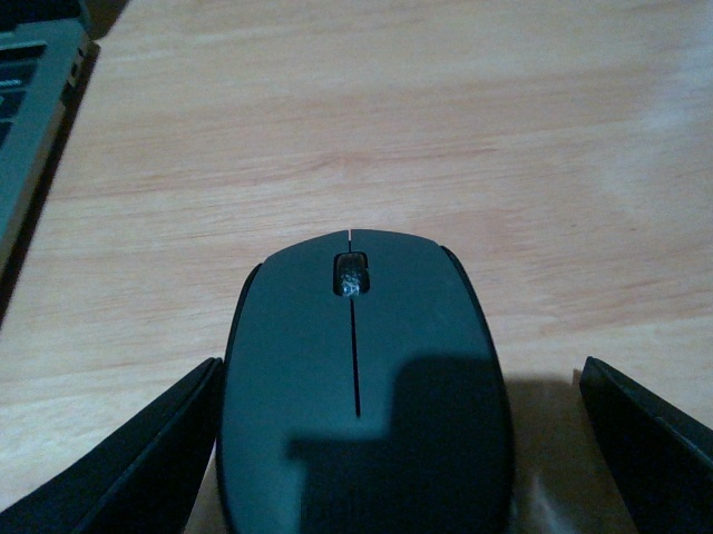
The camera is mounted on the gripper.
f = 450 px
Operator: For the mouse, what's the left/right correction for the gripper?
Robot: Left by 0.006 m.
